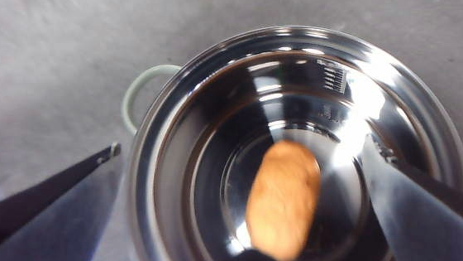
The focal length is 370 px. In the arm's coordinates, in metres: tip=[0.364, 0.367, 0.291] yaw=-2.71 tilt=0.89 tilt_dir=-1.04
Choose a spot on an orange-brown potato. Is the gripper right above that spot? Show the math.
Orange-brown potato: pixel (285, 188)
Going straight down, the gripper lands at: (269, 226)
Error right in the picture ≈ 0.013 m
Error up in the picture ≈ 0.026 m
Picture right, in the arm's axes = (cos(yaw), sin(yaw)) = (cos(-2.71), sin(-2.71)) = (-0.908, -0.418)
Picture up, in the arm's axes = (-sin(yaw), cos(yaw)) = (0.418, -0.908)
Move = error right × picture right + error up × picture up = 0.013 × (-0.908, -0.418) + 0.026 × (0.418, -0.908) = (-0.001, -0.029) m
New position = tip + move = (0.364, 0.367) + (-0.001, -0.029) = (0.363, 0.338) m
Length of the move = √((-0.001)² + (-0.029)²) = 0.029 m
Lined up (within 0.02 m)? 0.029 ≥ 0.02, so no
